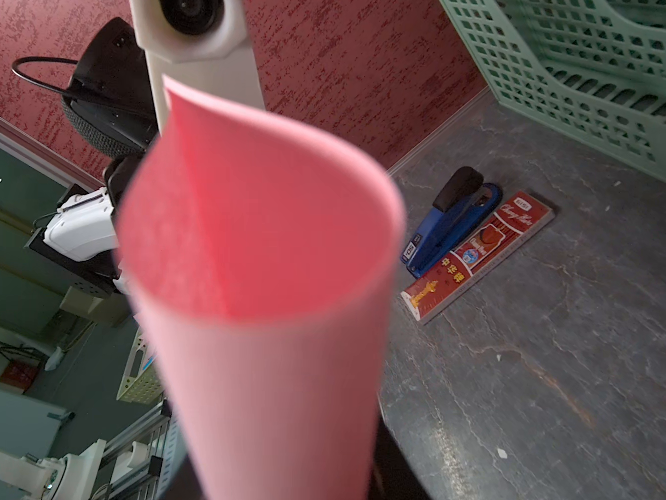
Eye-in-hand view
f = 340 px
tool tip to the blue stapler at pixel (468,200), distance please
(Unit: centimeters) Answer in a sentence. It measures 41.9 cm.
If the hand keeps moving straight where it points, how far until the fingertips are level with the red box at pixel (521,216)? (Unit: centimeters) Tell me briefly. Roughly 28.8 cm.
Is the red box at pixel (521,216) right of the gripper or left of it? Tell me briefly. Should be right.
